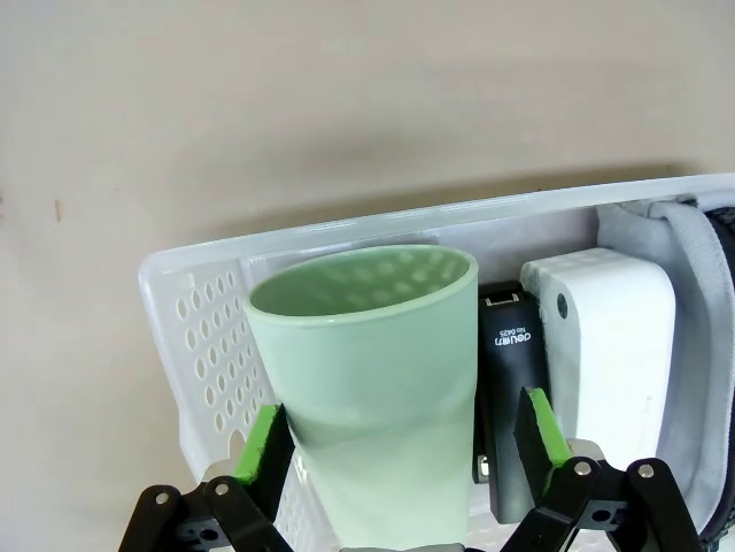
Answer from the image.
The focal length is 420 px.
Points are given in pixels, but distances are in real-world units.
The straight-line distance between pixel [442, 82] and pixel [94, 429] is 30.2 centimeters.
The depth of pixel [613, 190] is 12.7 centimeters.
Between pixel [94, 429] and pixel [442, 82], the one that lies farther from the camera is pixel [94, 429].
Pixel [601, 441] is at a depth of 14.9 centimeters.
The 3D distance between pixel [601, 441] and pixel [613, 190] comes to 10.3 centimeters.
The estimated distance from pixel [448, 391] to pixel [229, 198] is 14.1 centimeters.
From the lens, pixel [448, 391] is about 12.9 centimeters away.
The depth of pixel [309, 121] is 19.1 centimeters.
